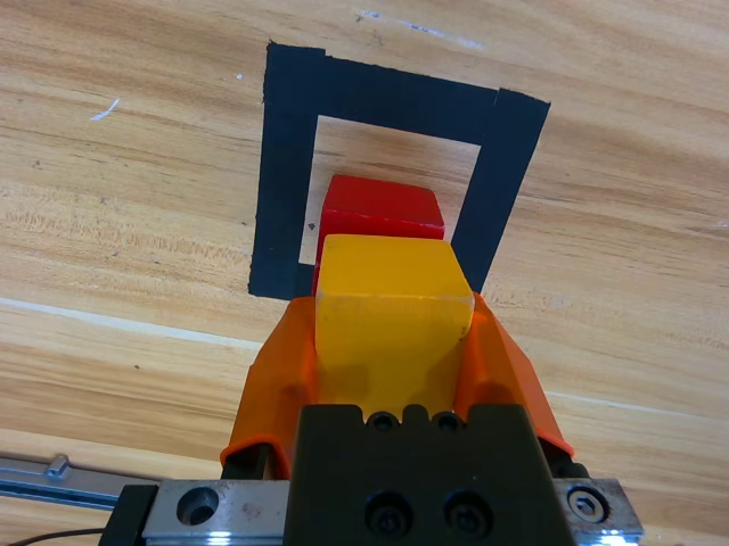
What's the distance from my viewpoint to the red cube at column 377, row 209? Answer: Roughly 14.6 centimetres.
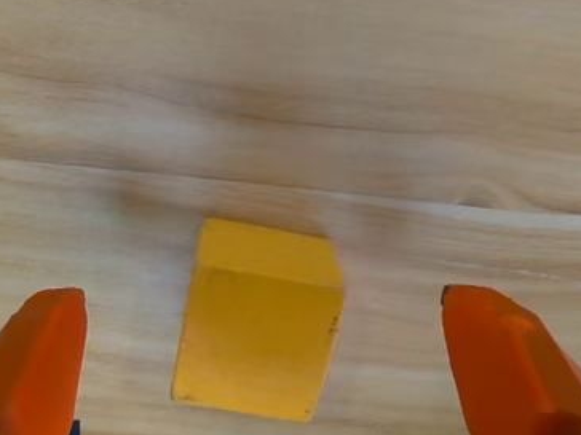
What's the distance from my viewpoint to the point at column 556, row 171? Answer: Roughly 19.0 centimetres.
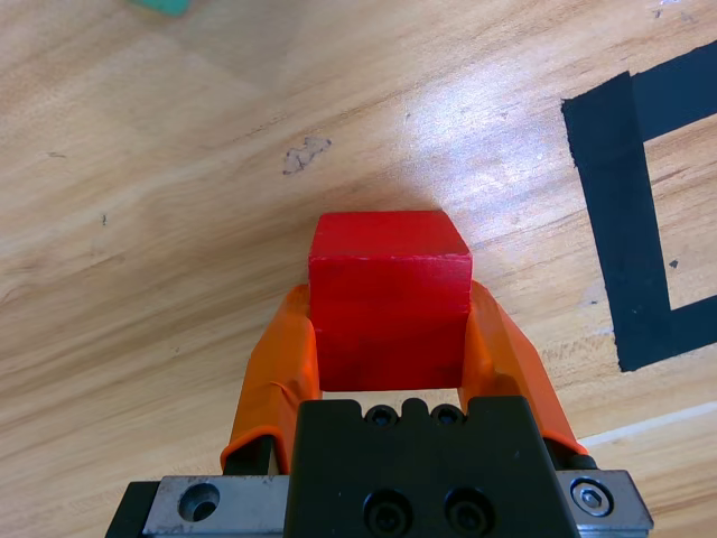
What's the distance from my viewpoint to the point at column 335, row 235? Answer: Roughly 11.8 centimetres.
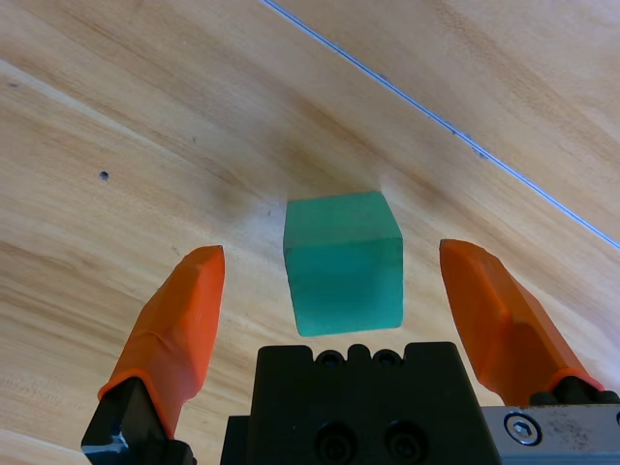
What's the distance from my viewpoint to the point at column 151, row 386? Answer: Roughly 8.3 centimetres.
